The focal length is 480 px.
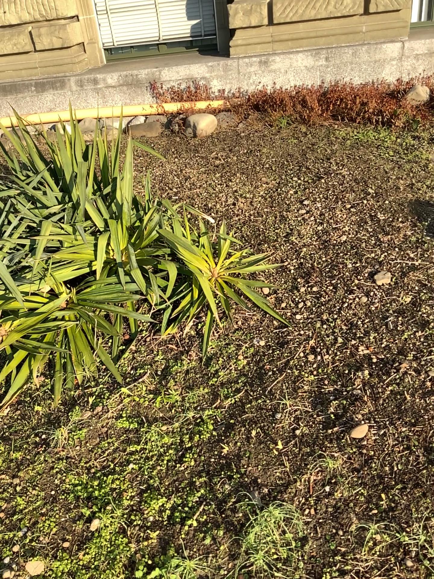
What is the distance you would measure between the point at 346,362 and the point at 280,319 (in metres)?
0.38

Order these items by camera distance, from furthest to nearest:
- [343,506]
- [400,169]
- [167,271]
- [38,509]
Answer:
[400,169] → [167,271] → [38,509] → [343,506]

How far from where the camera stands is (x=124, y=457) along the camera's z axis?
1636mm

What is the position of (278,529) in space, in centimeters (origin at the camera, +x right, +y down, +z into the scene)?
(18, 70, 135)

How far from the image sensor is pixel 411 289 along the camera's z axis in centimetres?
222

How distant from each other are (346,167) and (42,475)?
307 centimetres

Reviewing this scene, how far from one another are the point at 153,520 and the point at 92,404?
567 mm

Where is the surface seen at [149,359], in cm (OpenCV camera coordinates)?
(-28, 32, 201)

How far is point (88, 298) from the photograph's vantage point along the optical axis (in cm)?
212

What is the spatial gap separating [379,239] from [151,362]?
58.2 inches

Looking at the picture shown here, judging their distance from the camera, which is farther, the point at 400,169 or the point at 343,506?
the point at 400,169

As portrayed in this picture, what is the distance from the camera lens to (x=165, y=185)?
368cm

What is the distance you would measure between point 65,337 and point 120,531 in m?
0.94

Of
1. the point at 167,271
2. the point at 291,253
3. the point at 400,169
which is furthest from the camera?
the point at 400,169

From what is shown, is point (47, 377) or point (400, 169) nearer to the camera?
point (47, 377)

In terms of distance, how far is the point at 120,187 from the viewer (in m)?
2.29

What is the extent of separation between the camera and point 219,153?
14.0 ft

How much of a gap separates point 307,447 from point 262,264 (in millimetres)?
1018

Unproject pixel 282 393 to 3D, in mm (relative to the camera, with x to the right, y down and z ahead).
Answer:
(246, 407, 1767)

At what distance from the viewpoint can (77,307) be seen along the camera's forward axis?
2.14 meters

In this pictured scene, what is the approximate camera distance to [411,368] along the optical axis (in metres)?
1.76

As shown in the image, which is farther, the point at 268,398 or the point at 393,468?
the point at 268,398

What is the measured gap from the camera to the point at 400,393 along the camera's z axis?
5.46 ft
